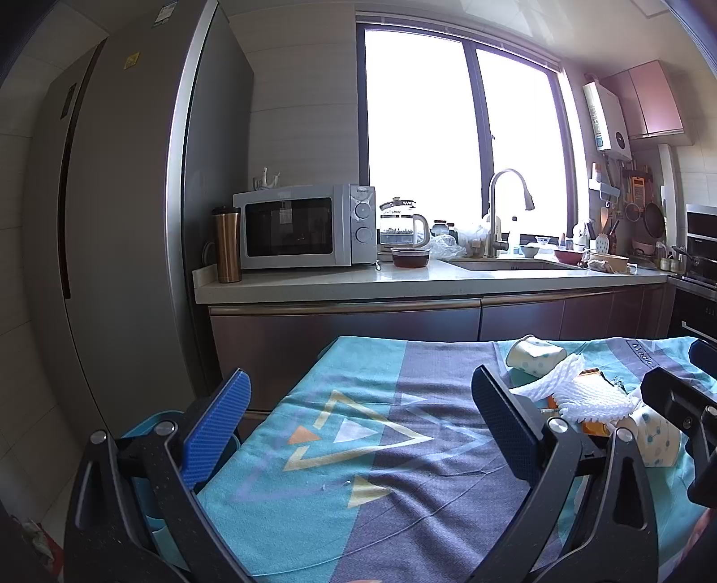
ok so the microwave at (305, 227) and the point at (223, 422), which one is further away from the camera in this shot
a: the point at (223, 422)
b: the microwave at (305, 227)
b: the microwave at (305, 227)
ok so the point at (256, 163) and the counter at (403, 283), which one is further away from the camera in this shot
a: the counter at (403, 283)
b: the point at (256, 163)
b: the point at (256, 163)
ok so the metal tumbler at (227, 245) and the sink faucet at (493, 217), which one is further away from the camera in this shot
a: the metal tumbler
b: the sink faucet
b: the sink faucet
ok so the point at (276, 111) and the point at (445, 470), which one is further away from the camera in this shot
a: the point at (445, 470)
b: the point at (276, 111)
b: the point at (276, 111)
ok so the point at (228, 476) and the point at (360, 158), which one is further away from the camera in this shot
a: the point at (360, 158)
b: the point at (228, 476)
a: the point at (360, 158)
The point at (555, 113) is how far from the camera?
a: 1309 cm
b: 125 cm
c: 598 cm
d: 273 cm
b: 125 cm
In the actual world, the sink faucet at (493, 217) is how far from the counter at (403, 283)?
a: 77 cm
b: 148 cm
a: 77 cm
